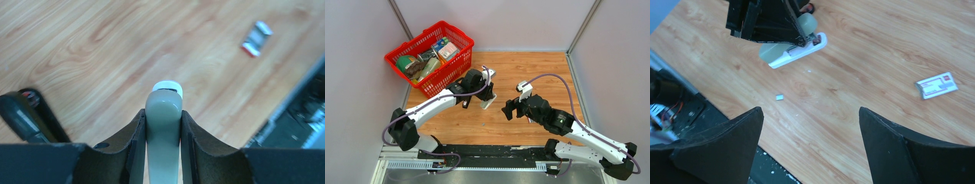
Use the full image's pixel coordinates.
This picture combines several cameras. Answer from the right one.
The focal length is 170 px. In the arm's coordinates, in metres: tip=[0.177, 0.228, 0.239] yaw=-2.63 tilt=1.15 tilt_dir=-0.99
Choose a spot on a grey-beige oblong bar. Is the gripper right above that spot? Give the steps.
Grey-beige oblong bar: at (791, 52)
Spot straight below the gripper: (826, 125)
Error right in the picture ≈ -0.035 m
Error up in the picture ≈ 0.100 m
Picture right, in the arm's axes = (cos(yaw), sin(yaw)) = (cos(-2.63), sin(-2.63)) = (-0.872, -0.490)
Picture up, in the arm's axes = (-sin(yaw), cos(yaw)) = (0.490, -0.872)
Move = error right * picture right + error up * picture up = -0.035 * (-0.872, -0.490) + 0.100 * (0.490, -0.872) = (0.080, -0.070) m
Goal = tip + move = (0.177, 0.228) + (0.080, -0.070) = (0.257, 0.158) m
Length of the move = sqrt(0.080^2 + (-0.070)^2) = 0.106 m
Lined up (within 0.02 m)? 0.106 >= 0.02, so no
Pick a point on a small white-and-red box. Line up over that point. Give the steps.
Small white-and-red box: at (936, 85)
Spot straight below the gripper: (826, 125)
Error right in the picture ≈ 0.229 m
Error up in the picture ≈ 0.075 m
Picture right, in the arm's axes = (cos(yaw), sin(yaw)) = (cos(-2.63), sin(-2.63)) = (-0.872, -0.490)
Picture up, in the arm's axes = (-sin(yaw), cos(yaw)) = (0.490, -0.872)
Move = error right * picture right + error up * picture up = 0.229 * (-0.872, -0.490) + 0.075 * (0.490, -0.872) = (-0.163, -0.178) m
Goal = tip + move = (0.177, 0.228) + (-0.163, -0.178) = (0.014, 0.050) m
Length of the move = sqrt((-0.163)^2 + (-0.178)^2) = 0.241 m
Already lined up (within 0.02 m)? 0.241 >= 0.02, so no
